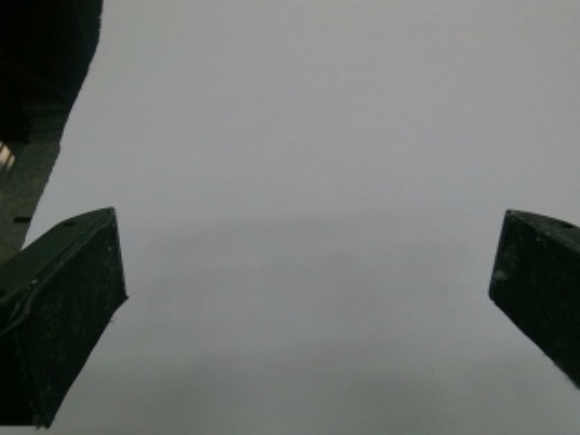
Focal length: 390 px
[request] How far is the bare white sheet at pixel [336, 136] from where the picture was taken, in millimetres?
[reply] 215 millimetres
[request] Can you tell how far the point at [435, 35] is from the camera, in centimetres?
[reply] 28.2 centimetres
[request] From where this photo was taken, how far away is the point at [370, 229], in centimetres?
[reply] 17.6 centimetres
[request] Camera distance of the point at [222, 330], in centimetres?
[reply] 14.7 centimetres
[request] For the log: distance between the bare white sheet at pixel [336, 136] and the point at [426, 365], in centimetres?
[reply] 12.4 centimetres
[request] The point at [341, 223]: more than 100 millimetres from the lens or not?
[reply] Yes
